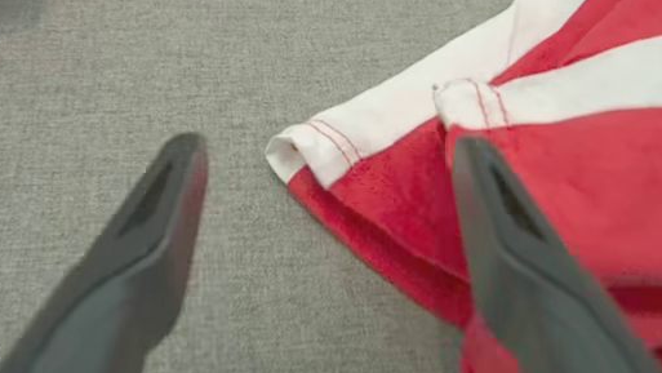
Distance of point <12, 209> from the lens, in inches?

Estimated at 7.1 inches.

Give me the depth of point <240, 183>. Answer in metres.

Depth: 0.194 metres.

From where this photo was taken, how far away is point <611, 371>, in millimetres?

Close to 72 millimetres.

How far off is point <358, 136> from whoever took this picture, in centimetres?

19.1 centimetres from the camera.

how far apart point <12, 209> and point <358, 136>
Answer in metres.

Roughly 0.104 metres.

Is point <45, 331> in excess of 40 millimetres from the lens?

Yes.

